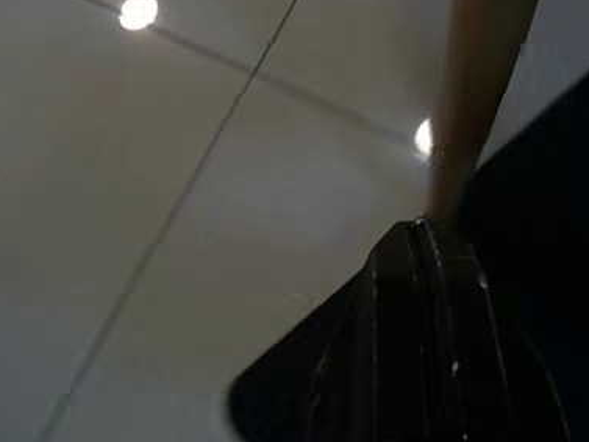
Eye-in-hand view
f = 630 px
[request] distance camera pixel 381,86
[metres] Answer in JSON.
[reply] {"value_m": 0.775}
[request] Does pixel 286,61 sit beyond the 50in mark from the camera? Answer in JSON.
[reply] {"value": false}
